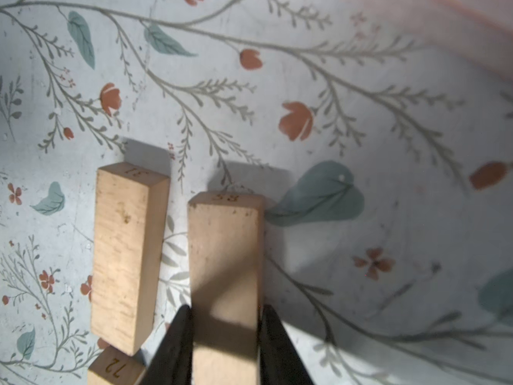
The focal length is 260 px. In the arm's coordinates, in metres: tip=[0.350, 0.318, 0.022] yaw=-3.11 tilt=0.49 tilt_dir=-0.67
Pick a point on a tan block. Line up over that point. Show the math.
Tan block: pixel (226, 259)
Going straight down, the gripper lands at: (225, 319)
Offset right in the picture ≈ 0.003 m
Offset up in the picture ≈ 0.025 m
Picture right, in the arm's axes = (cos(yaw), sin(yaw)) = (cos(-3.11), sin(-3.11)) = (-1.000, -0.032)
Picture up, in the arm's axes = (-sin(yaw), cos(yaw)) = (0.032, -1.000)
Move = offset right × picture right + offset up × picture up = 0.003 × (-1.000, -0.032) + 0.025 × (0.032, -1.000) = (-0.002, -0.025) m
Goal = tip + move = (0.350, 0.318) + (-0.002, -0.025) = (0.348, 0.293) m
Length of the move = √((-0.002)² + (-0.025)²) = 0.025 m
Lined up before the move (within 0.02 m)? 0.025 ≥ 0.02, so no
